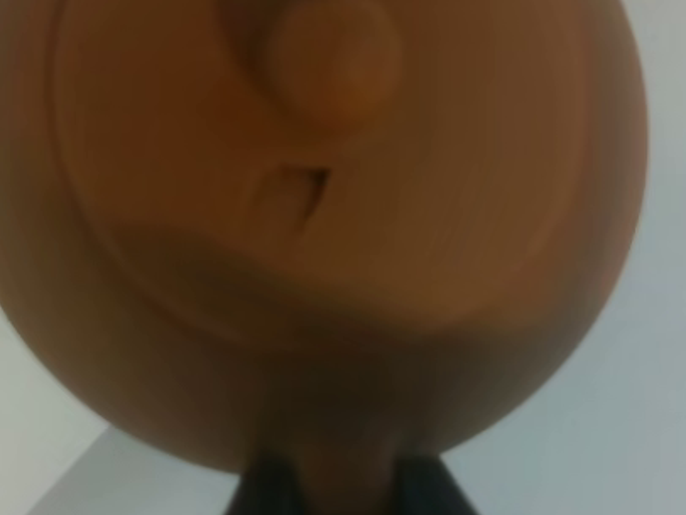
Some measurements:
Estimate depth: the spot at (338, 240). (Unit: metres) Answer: The camera is 0.122 metres from the spot at (338, 240).
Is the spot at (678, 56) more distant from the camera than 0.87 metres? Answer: No.
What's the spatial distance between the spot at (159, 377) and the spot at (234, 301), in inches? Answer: Around 0.5 inches.
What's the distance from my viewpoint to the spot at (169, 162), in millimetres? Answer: Looks like 122 millimetres.
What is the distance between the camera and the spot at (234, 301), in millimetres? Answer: It's roughly 121 millimetres from the lens.
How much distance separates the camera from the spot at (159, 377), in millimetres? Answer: About 125 millimetres.
